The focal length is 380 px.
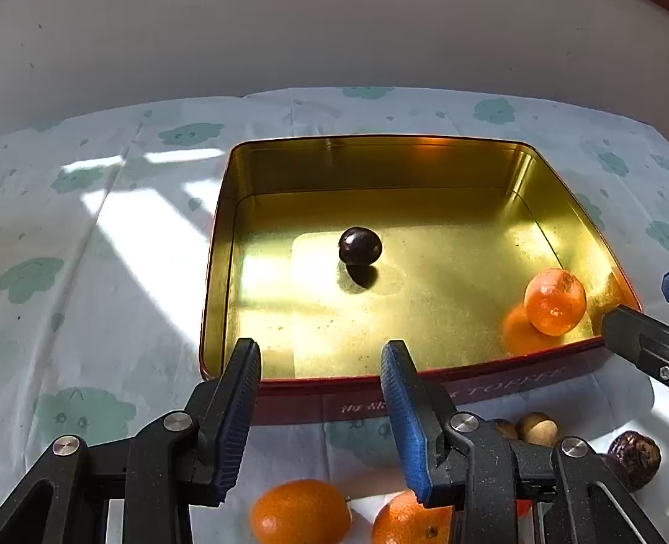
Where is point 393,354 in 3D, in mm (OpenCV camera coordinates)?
(18, 25, 111)

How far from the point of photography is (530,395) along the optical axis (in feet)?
0.62

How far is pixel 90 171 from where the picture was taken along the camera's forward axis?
1.012 feet

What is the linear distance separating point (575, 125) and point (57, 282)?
1.924 feet

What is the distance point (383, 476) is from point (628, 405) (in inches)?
6.47

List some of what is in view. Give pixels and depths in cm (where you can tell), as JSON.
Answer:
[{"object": "small dark round fruit", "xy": [360, 246], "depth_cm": 23.0}, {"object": "orange", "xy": [556, 302], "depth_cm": 19.6}, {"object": "gold tin tray", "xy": [218, 264]}]

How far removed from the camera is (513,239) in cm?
26.7

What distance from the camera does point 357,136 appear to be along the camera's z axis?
0.847ft

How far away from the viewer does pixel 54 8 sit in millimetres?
352

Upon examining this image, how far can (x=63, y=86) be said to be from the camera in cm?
45.1

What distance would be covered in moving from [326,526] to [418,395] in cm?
8.1

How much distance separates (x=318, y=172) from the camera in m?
0.28

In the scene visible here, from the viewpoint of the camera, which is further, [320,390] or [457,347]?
[457,347]

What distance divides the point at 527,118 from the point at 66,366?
0.52 m

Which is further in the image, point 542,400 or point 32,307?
point 32,307

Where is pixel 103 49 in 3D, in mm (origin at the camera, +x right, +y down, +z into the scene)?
(-348, -332, 426)

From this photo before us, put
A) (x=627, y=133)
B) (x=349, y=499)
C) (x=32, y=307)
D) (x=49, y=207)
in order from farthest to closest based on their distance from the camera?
(x=627, y=133) > (x=49, y=207) > (x=32, y=307) > (x=349, y=499)

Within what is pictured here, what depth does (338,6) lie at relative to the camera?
1.433 feet
